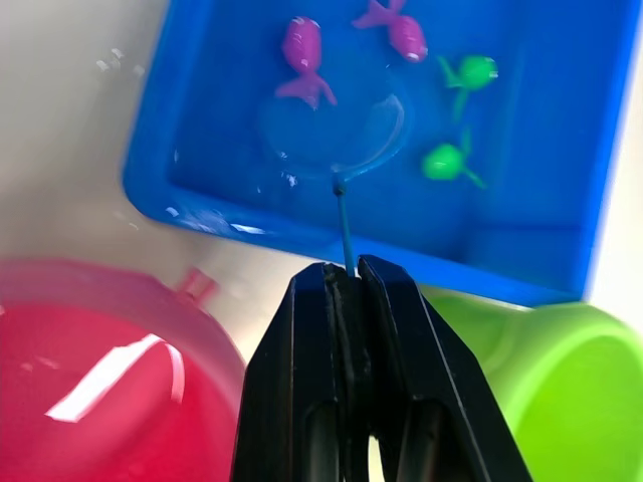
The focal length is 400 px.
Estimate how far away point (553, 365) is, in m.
0.139
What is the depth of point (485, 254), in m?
0.207
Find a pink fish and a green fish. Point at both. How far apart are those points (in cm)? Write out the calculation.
Pink fish: pixel (302, 42), depth ≈ 17.2 cm
Green fish: pixel (476, 72), depth ≈ 21.0 cm
Gap across the image ≈ 9.2 cm
Depth gap = 21.0 − 17.2 = 3.8 cm
Distance = √(gap across the image² + depth gap²) = √(9.2² + 3.8²) = 10.0 cm
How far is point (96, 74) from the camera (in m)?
0.152
